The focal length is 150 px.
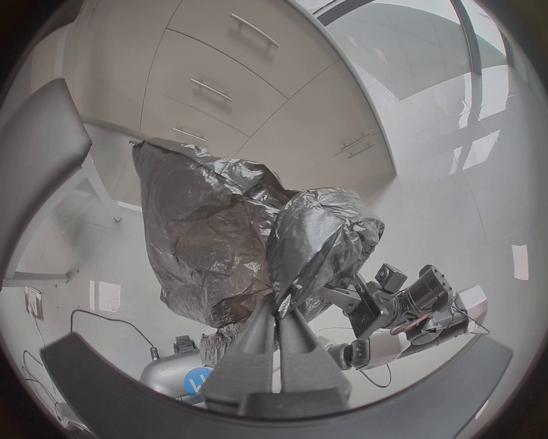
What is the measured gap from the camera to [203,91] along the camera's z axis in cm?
36.3

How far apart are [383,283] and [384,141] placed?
70.7 cm

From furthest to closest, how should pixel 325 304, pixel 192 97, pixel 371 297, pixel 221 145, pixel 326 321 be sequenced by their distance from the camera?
pixel 326 321, pixel 221 145, pixel 192 97, pixel 325 304, pixel 371 297

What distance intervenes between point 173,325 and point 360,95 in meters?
1.106

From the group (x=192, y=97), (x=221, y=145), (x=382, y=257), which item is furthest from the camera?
(x=382, y=257)

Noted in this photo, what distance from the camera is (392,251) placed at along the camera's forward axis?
70.6cm

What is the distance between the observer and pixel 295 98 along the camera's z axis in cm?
41.2

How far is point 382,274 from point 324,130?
22.86 inches

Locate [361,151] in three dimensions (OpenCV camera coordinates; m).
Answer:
(0.436, -0.341, 0.636)

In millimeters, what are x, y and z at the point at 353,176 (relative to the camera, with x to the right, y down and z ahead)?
(490, -271, 831)

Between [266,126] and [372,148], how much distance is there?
52.0 cm

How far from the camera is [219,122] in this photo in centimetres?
49.0

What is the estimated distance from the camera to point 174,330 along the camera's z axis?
42.9 cm

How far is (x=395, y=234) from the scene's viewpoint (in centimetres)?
71.4

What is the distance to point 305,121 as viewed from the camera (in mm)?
505

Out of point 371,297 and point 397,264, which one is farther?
point 397,264

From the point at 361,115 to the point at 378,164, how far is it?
377mm

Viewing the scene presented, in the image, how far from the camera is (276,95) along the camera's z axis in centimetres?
40.3

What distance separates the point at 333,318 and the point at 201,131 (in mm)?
1315

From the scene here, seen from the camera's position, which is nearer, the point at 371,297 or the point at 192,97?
the point at 371,297

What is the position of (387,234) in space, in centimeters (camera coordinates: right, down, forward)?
(67.5, 8.5, 75.2)

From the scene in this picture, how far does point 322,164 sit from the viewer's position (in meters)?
0.745

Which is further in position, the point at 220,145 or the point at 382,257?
the point at 382,257
